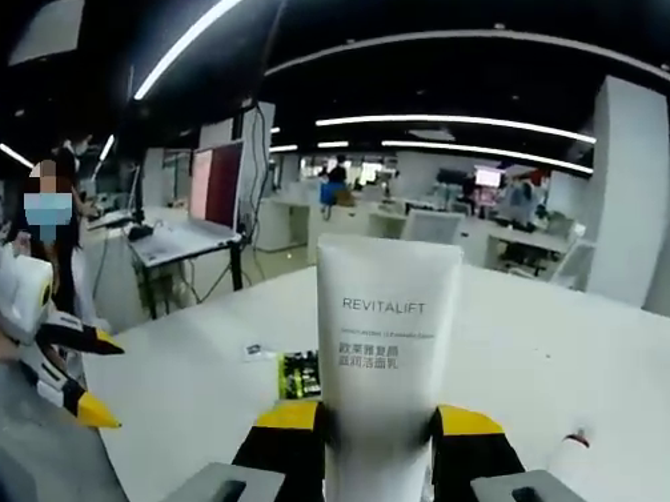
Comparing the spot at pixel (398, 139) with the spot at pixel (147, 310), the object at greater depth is the spot at pixel (398, 139).
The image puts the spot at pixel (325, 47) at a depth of two hundred ninety-one centimetres.
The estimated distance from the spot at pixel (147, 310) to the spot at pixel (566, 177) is six hundred fifty centimetres.
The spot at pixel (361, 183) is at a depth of five hundred seventy centimetres.
